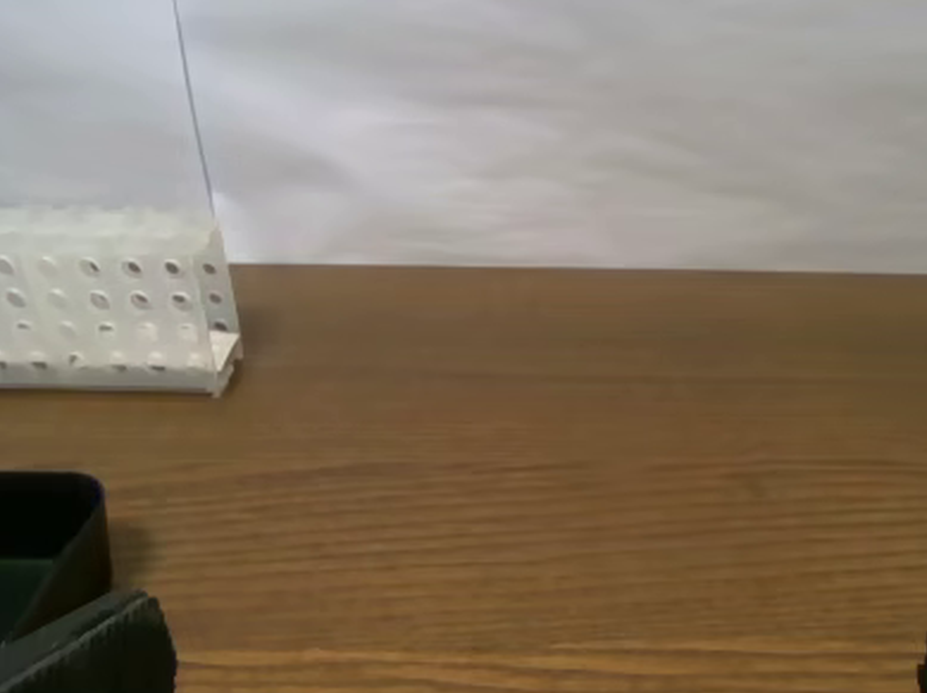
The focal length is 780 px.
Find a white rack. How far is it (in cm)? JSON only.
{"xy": [27, 296], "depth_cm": 42.1}
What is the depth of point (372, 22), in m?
0.527
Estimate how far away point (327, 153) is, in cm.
57.3
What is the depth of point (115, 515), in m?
0.365
